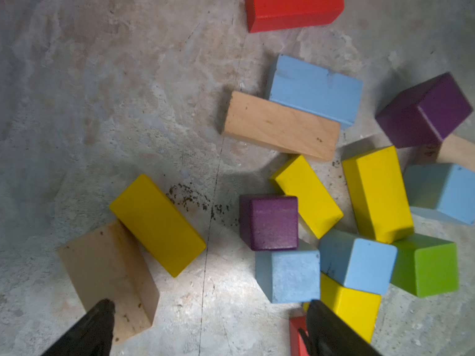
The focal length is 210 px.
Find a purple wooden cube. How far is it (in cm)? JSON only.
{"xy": [268, 223], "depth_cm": 12.1}
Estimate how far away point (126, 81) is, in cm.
13.9
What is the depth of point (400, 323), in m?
0.166
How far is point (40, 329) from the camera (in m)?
0.142
